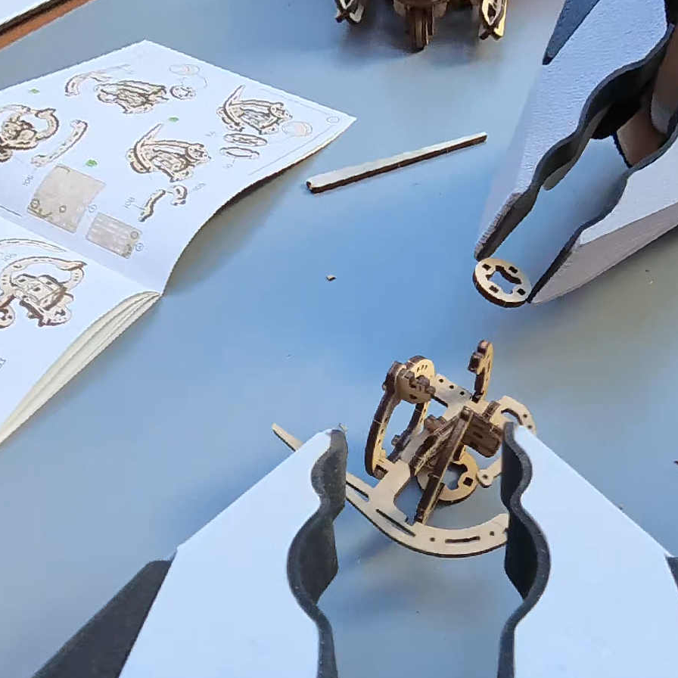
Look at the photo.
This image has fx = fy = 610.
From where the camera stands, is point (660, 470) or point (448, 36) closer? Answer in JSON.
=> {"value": "point (660, 470)"}
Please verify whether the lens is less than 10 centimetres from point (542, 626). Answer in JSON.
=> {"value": true}
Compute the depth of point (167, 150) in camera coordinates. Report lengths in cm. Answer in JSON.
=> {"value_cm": 32.4}
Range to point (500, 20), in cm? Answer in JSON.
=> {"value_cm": 38.3}
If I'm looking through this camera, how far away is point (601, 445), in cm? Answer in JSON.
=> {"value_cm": 20.9}
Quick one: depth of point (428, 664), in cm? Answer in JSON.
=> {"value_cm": 16.2}
